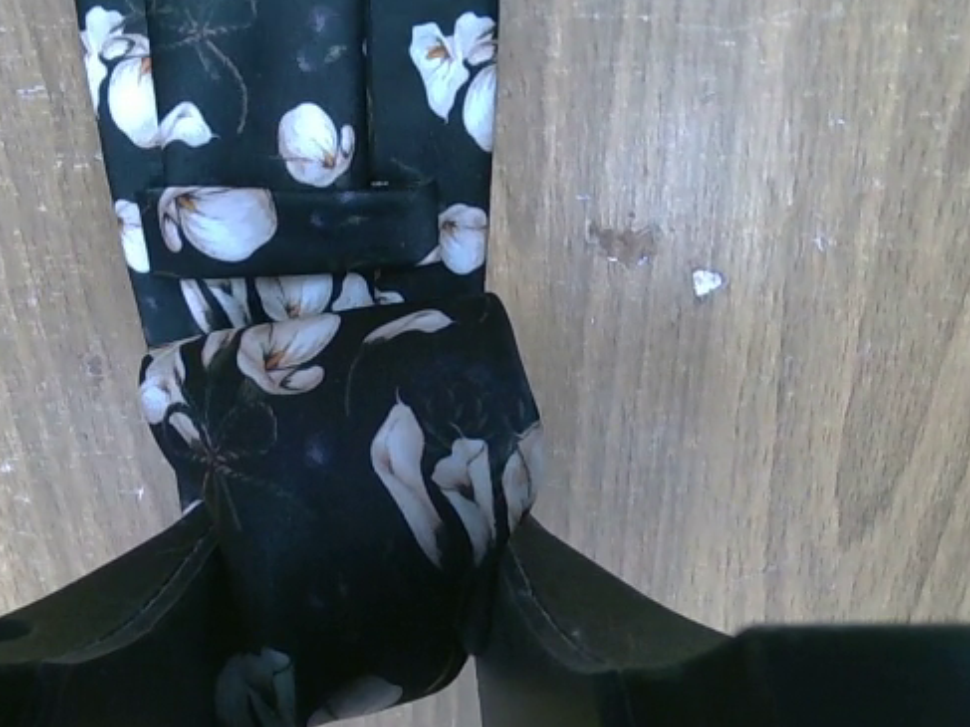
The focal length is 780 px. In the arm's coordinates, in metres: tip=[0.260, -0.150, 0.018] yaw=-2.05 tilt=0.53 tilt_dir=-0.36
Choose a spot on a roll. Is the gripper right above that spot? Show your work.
Roll: pixel (347, 477)
Where the gripper would land: (368, 484)
Offset right in the image ≈ 0.003 m
Offset up in the image ≈ 0.025 m
Image right, in the arm's axes = (cos(yaw), sin(yaw)) = (cos(-2.05), sin(-2.05)) = (-0.461, -0.887)
Image up, in the arm's axes = (-sin(yaw), cos(yaw)) = (0.887, -0.461)
Move = offset right × image right + offset up × image up = 0.003 × (-0.461, -0.887) + 0.025 × (0.887, -0.461) = (0.021, -0.014) m
Goal = tip + move = (0.260, -0.150) + (0.021, -0.014) = (0.281, -0.164) m
Length of the move = √(0.021² + (-0.014)²) = 0.025 m
Lined up (within 0.02 m)? 0.025 ≥ 0.02, so no
